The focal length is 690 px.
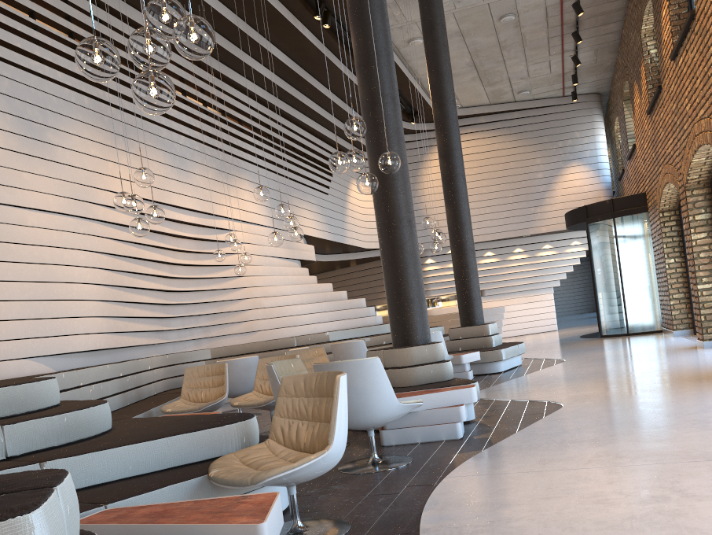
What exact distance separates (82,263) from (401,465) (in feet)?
15.0

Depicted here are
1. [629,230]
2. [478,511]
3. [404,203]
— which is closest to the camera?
[478,511]

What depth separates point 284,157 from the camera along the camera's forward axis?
13.6 meters

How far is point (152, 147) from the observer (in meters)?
9.16

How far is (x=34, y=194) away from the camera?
6.94 meters

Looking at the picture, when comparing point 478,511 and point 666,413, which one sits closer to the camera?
point 478,511

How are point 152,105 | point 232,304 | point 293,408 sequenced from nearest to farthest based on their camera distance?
1. point 152,105
2. point 293,408
3. point 232,304

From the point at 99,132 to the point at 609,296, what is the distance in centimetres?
1035

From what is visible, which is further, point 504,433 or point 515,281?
point 515,281

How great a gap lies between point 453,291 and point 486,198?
2.72 m

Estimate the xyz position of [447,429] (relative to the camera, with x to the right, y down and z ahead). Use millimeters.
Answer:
(707, 1242, 5243)

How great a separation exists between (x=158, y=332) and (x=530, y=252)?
12431 mm

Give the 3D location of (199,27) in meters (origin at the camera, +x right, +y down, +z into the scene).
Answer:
(-0.62, -0.94, 2.84)

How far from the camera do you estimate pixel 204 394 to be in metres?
7.37

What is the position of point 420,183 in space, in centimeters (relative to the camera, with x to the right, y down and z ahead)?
(174, -222, 1892)

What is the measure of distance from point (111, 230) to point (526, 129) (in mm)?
13304

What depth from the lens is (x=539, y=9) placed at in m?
13.1

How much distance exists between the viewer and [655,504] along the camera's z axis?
301cm

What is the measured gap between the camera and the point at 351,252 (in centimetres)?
1887

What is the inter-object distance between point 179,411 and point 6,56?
3.82 meters

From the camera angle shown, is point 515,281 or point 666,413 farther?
point 515,281

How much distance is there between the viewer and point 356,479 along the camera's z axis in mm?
4332

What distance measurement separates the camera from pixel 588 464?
12.8 feet
